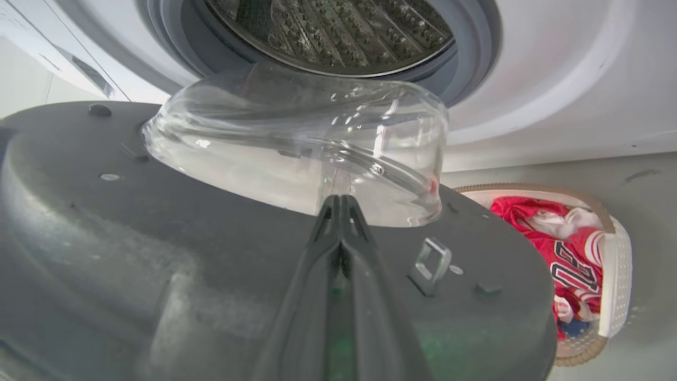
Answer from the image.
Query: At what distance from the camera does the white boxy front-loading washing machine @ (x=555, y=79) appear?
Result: 8.9 inches
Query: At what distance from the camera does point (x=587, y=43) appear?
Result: 6.9 inches
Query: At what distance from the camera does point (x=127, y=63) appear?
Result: 12.0 inches
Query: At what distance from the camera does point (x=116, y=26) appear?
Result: 9.7 inches
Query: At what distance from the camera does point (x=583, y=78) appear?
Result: 8.1 inches
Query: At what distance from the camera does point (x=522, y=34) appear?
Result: 7.5 inches
